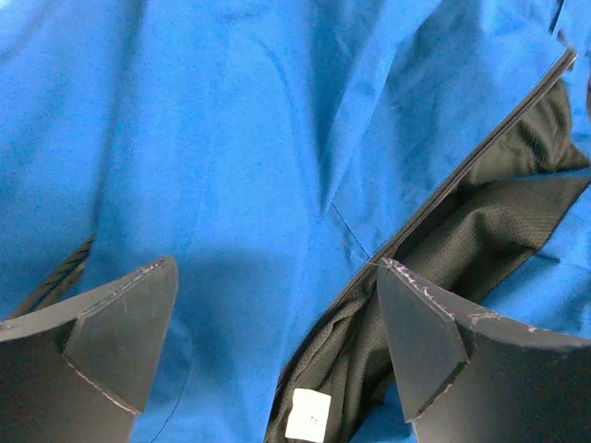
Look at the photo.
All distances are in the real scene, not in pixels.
What's the as-the-crow-flies distance from point (469, 305) to point (331, 339)? A rough figure will do. -> 20 cm
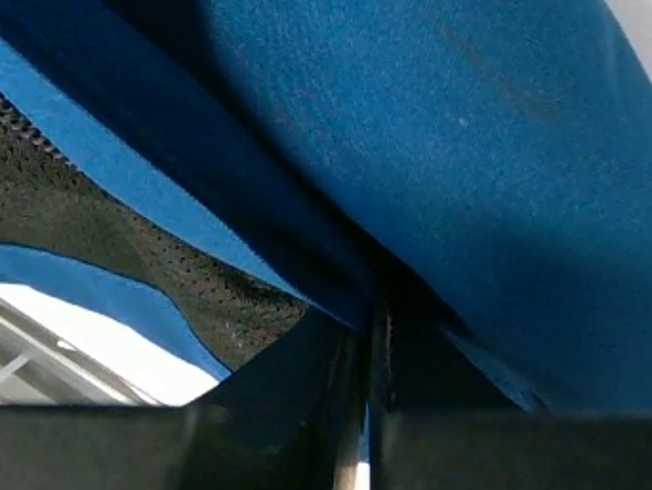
What's the as-the-crow-flies distance from point (138, 285) to point (319, 384)? A rough figure will do. -> 11 cm
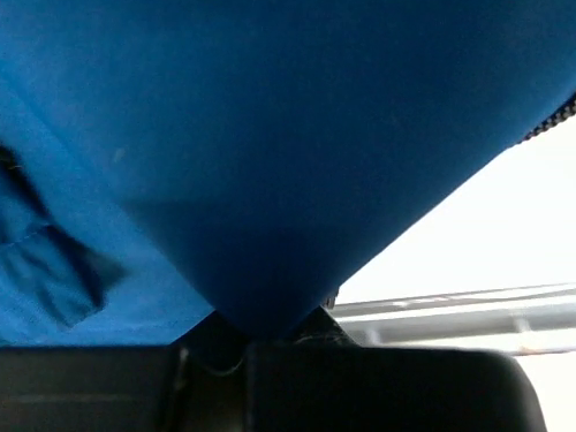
What's the as-the-crow-flies distance from point (164, 287) to point (78, 101)? A rough figure will do. -> 7 cm
